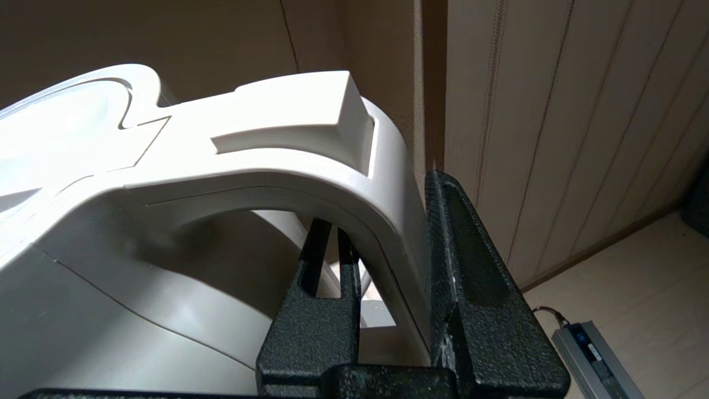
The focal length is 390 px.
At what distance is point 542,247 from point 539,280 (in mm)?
210

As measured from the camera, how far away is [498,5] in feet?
1.44

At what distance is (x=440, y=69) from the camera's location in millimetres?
245

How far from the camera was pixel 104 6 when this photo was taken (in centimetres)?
29.6

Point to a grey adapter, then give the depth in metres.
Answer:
[599,360], 0.936 metres

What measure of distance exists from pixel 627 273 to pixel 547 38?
0.94 metres

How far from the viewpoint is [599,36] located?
1.812 feet

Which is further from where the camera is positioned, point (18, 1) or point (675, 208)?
point (675, 208)

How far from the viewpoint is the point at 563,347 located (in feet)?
3.25

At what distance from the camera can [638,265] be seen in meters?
1.14

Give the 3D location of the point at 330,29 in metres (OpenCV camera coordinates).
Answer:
(-0.023, -0.163, 0.366)

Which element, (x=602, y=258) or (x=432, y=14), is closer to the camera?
(x=432, y=14)

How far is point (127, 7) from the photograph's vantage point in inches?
11.91

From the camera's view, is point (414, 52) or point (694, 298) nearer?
point (414, 52)

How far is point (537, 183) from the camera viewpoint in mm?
796

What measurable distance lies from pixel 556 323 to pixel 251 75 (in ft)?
3.56

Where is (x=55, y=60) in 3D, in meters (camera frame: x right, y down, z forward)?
(-0.240, -0.111, 0.305)

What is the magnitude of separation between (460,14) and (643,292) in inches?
42.48
